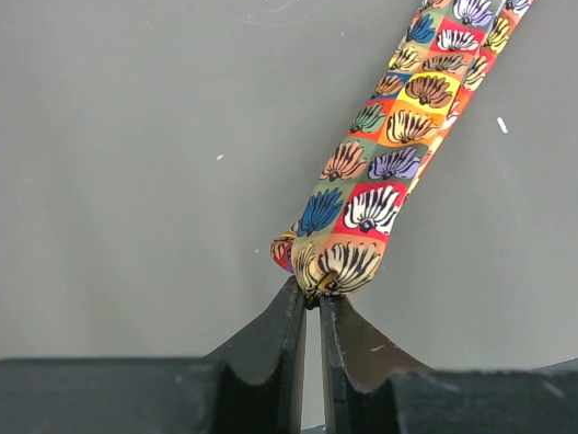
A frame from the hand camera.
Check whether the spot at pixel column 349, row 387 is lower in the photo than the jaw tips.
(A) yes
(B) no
A
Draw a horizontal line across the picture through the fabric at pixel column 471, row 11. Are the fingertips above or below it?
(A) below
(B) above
A
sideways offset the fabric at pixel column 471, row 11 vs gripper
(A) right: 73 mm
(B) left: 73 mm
A
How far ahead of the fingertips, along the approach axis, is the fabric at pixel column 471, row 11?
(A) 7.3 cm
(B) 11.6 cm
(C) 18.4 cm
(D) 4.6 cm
B
